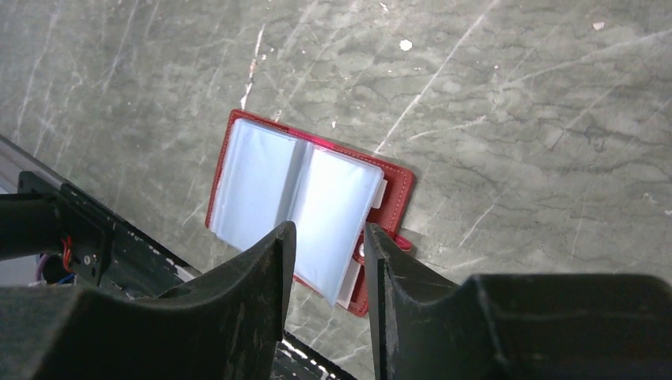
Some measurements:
3D distance between the surface at (591, 200) and the surface at (521, 84) = 70 mm
3D distance between the surface at (331, 214) and the surface at (128, 20) = 297 mm
3D distance between the surface at (167, 184) and the surface at (274, 47) = 167 mm
distance camera to the surface at (510, 97) = 188 mm
the surface at (331, 214) camera distance = 226 mm
closer to viewer the surface at (167, 184) vs the surface at (521, 84) = the surface at (521, 84)
distance camera to the surface at (274, 47) = 258 mm
the surface at (128, 20) camera range = 337 mm
